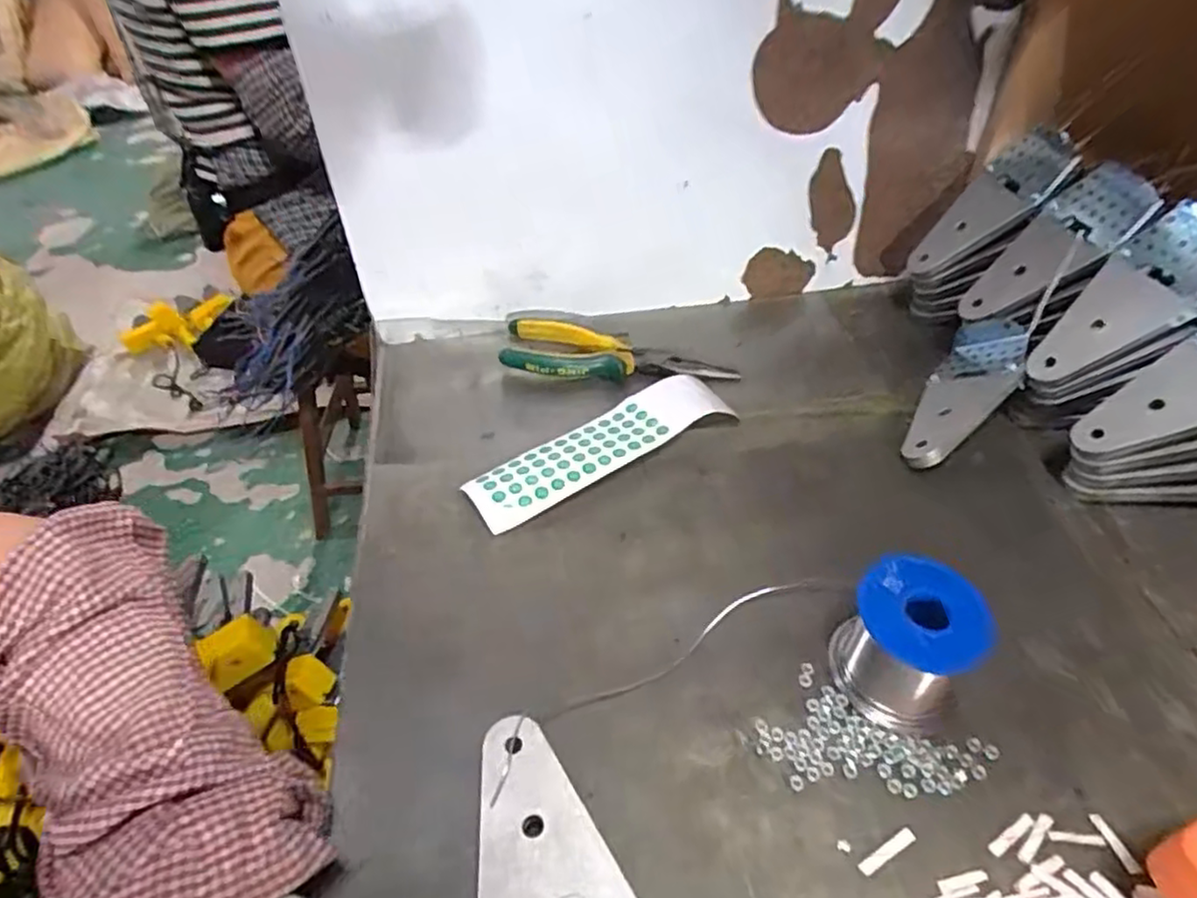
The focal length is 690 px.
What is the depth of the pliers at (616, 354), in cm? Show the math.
Opposite edges: (502, 348), (741, 377)
Real size parallel to the image plane: about 20.3 cm
Apparent size = sqrt((741 - 502)^2 + (377 - 348)^2) = 241 px
Depth = focal length * real size / apparent size = 690 * 20.3 / 241 = 58.1 cm
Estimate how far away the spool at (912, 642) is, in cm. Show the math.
Opposite edges: (959, 573), (853, 707)
Real size parallel to the image plane: about 9.1 cm
Apparent size = sqrt((959 - 853)^2 + (707 - 573)^2) = 171 px
Depth = focal length * real size / apparent size = 690 * 9.1 / 171 = 36.7 cm
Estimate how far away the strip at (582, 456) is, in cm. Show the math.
Opposite edges: (475, 509), (714, 391)
Real size parallel to the image plane: about 20.0 cm
Apparent size = sqrt((714 - 475)^2 + (509 - 391)^2) = 267 px
Depth = focal length * real size / apparent size = 690 * 20.0 / 267 = 51.7 cm
